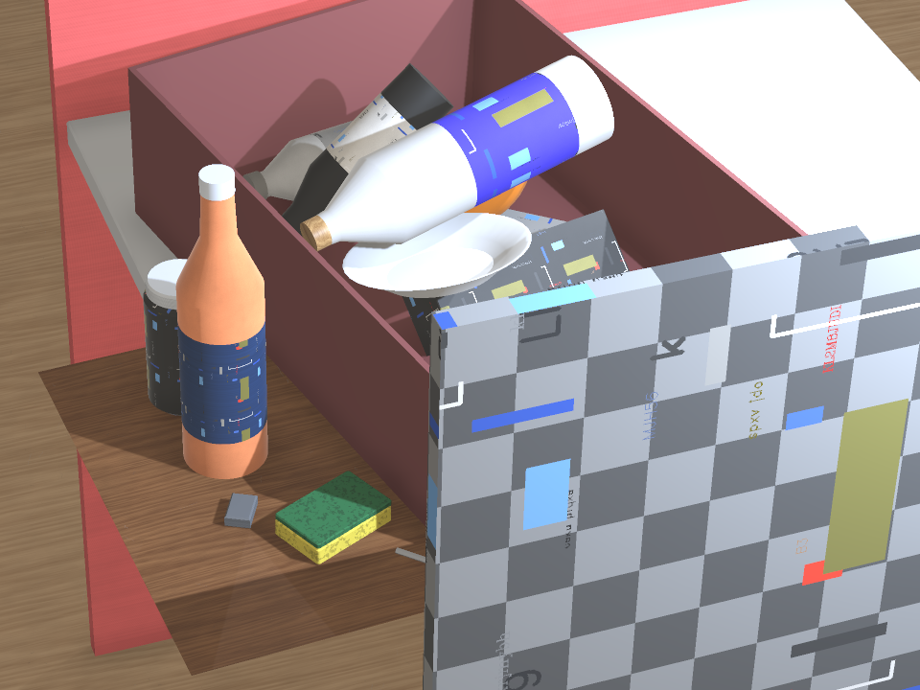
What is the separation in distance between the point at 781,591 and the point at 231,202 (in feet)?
1.975

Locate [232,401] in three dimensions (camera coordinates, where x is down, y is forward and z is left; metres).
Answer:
(0.049, 2.549, 0.198)

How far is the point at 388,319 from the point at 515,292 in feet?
0.459

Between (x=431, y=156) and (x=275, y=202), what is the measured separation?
1.021ft

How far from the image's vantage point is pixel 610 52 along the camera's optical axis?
3.191 m

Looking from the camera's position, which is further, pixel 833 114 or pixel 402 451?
pixel 833 114

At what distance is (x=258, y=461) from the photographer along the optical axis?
2609 millimetres

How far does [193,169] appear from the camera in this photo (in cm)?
276.1

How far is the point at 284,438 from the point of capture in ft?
8.691

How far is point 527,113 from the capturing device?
2710 mm

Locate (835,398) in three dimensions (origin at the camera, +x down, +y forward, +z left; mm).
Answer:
(37, 2063, -264)

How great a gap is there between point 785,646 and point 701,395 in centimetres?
27.9

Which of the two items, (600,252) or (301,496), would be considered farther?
(600,252)

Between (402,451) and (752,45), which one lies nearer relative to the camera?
(402,451)

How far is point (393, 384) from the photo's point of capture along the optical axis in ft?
8.276

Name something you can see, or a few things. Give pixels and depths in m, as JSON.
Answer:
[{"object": "plate", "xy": [441, 257], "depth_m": 2.706}, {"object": "block", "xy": [241, 510], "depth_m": 2.551}]

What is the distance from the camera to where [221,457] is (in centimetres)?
258.6

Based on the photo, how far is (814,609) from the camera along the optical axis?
7.178 ft
